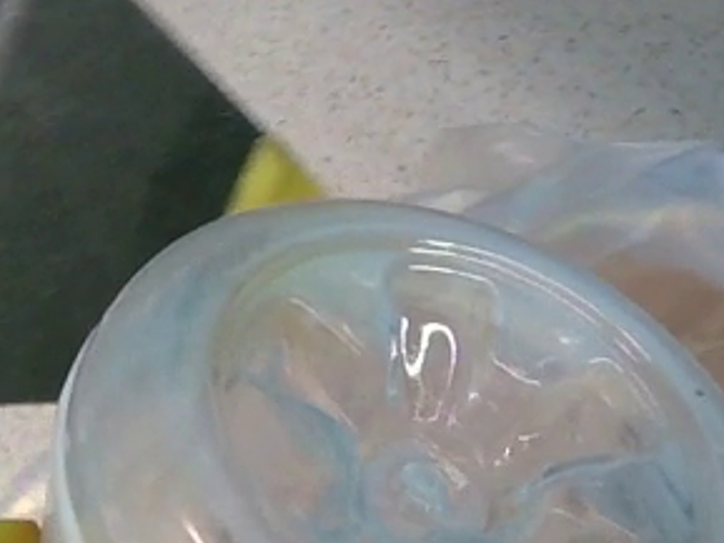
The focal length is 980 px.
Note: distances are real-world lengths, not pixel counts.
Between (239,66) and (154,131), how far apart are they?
1.472 feet

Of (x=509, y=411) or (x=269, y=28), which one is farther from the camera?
(x=269, y=28)

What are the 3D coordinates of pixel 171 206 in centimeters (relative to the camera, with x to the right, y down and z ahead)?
(-2.2, -0.8, 11.6)

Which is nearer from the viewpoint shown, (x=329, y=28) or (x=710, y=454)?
(x=710, y=454)

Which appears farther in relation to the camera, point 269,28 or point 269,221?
point 269,28

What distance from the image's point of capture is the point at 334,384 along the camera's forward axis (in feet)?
0.309

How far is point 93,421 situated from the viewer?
0.280 ft

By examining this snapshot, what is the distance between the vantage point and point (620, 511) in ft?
0.289

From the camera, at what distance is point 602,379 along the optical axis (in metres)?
0.098

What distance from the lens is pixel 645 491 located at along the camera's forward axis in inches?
3.53

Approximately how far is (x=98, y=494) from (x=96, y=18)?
52mm

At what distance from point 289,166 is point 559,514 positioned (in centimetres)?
5.4

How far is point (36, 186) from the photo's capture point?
0.109m

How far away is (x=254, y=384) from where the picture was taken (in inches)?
3.57

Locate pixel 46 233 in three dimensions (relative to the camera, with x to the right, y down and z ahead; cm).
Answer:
(-3.5, -0.4, 11.1)

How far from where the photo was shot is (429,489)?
0.088 m

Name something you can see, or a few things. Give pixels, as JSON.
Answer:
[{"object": "clear plastic bottle", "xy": [412, 466]}]
